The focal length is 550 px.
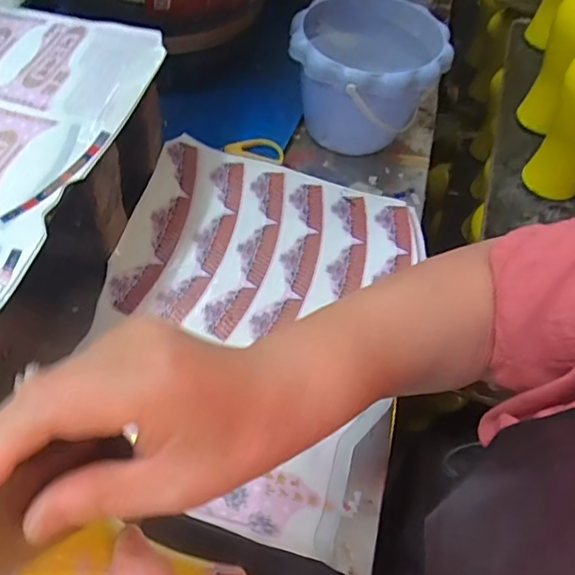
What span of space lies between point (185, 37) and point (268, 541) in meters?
0.506

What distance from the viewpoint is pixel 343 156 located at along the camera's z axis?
2.120ft

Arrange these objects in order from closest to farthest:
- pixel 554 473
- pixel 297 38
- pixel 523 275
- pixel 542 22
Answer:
pixel 554 473 → pixel 523 275 → pixel 297 38 → pixel 542 22

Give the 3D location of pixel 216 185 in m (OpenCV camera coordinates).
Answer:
(-0.076, -0.107, 0.587)

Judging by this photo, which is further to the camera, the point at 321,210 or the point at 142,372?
the point at 321,210

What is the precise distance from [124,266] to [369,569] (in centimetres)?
33.4

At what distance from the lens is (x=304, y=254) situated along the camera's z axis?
0.549 meters

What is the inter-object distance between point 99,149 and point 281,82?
33.5 centimetres

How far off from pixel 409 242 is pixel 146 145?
0.899ft

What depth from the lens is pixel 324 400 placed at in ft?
0.844

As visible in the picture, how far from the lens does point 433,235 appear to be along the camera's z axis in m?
1.260

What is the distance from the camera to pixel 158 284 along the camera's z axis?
509 millimetres

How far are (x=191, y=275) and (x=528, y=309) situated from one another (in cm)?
30.1

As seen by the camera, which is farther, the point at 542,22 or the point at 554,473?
the point at 542,22

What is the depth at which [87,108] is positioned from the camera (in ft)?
1.426

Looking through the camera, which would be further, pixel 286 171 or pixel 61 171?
pixel 286 171

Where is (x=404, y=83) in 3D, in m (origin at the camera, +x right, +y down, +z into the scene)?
(0.109, -0.190, 0.544)

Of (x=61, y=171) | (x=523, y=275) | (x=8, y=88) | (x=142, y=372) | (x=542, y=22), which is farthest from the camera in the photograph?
(x=542, y=22)

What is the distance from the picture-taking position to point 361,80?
1.773 ft

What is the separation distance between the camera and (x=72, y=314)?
47.7 centimetres

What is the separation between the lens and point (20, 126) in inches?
16.38

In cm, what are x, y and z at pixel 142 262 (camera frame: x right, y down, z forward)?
(-13.8, -2.4, 51.9)

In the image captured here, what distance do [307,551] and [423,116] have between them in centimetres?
53.4
